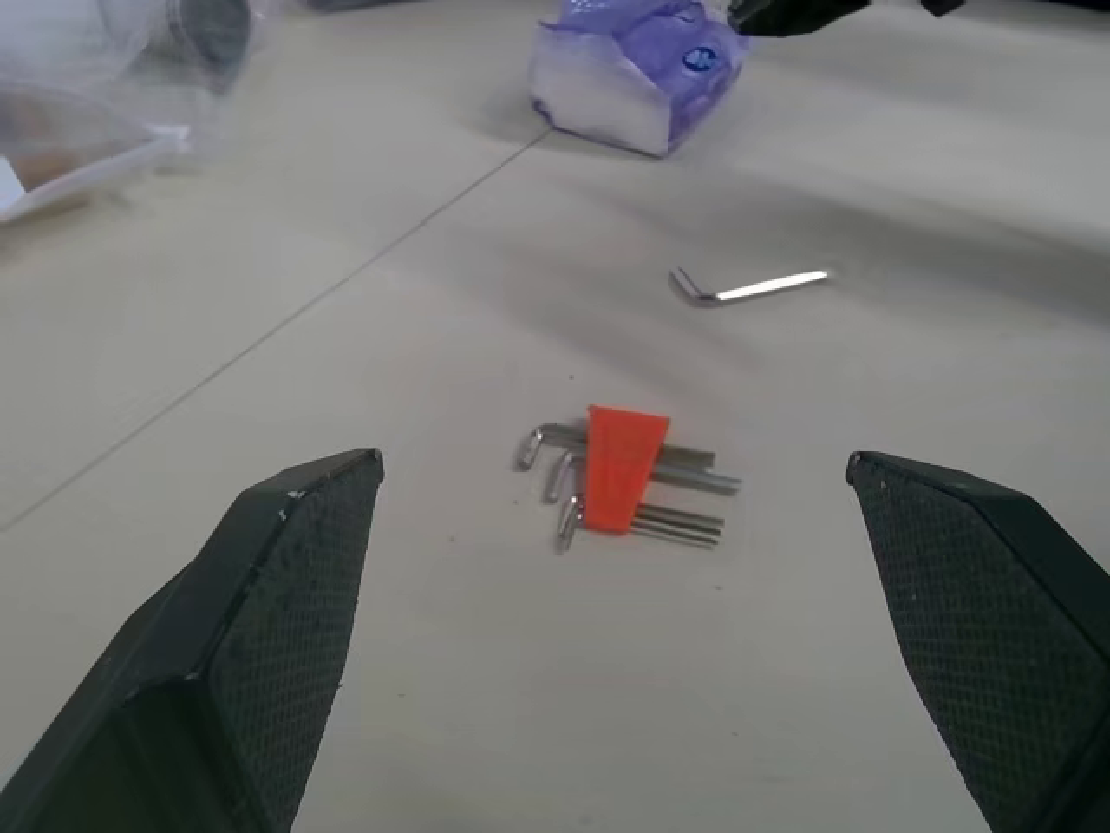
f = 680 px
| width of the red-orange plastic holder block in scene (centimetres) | 2 |
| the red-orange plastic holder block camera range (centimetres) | 24 |
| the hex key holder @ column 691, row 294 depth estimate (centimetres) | 30 |
